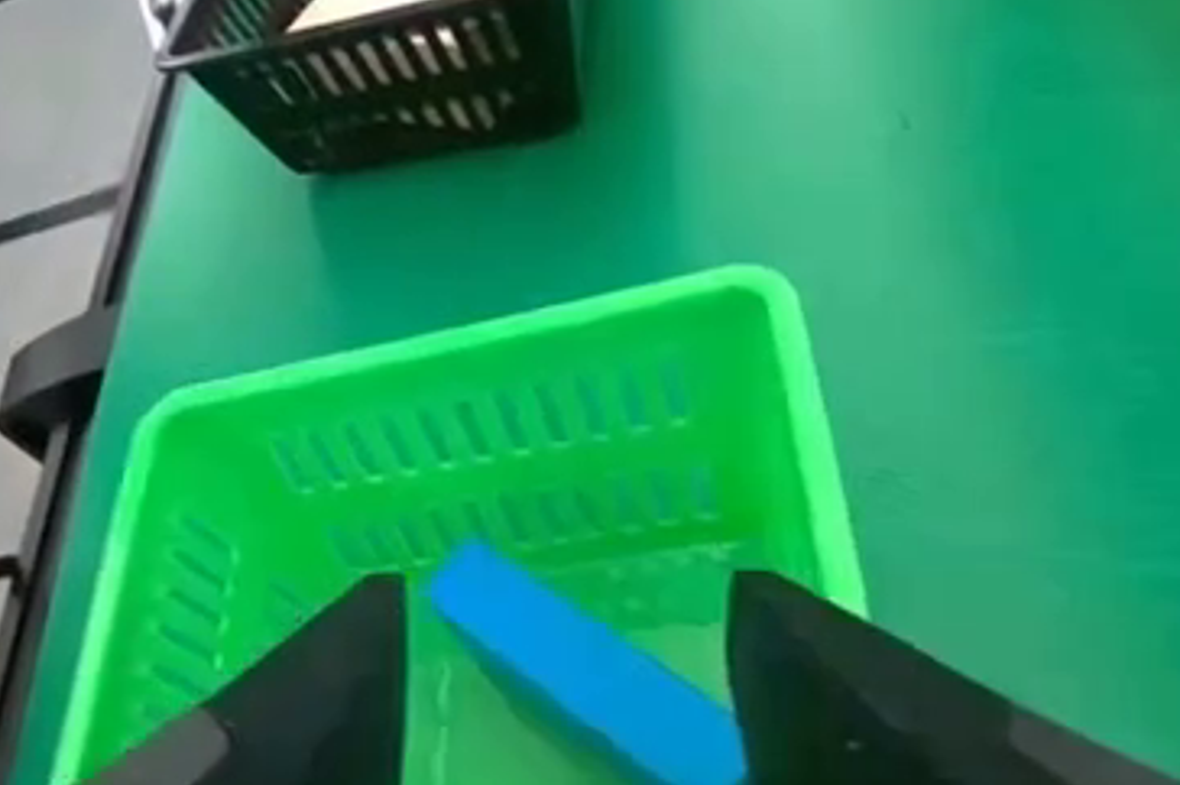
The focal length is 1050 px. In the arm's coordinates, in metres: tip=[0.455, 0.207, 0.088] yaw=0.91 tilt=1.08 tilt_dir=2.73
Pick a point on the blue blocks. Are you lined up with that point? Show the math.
Blue blocks: at (578, 695)
Where the gripper would land if lowered straight down: (689, 774)
Gap right in the image: about -0.015 m
Gap up in the image: about 0.013 m
Image right, in the arm's axes = (cos(yaw), sin(yaw)) = (cos(0.91), sin(0.91)) = (0.614, 0.790)
Image up, in the arm's axes = (-sin(yaw), cos(yaw)) = (-0.790, 0.614)
Move = gap right * image right + gap up * image up = -0.015 * (0.614, 0.790) + 0.013 * (-0.790, 0.614) = (-0.019, -0.004) m
Goal = tip + move = (0.455, 0.207) + (-0.019, -0.004) = (0.436, 0.203) m
Distance to move = sqrt((-0.019)^2 + (-0.004)^2) = 0.019 m
Lined up (within 0.02 m)? 0.019 < 0.02, so yes
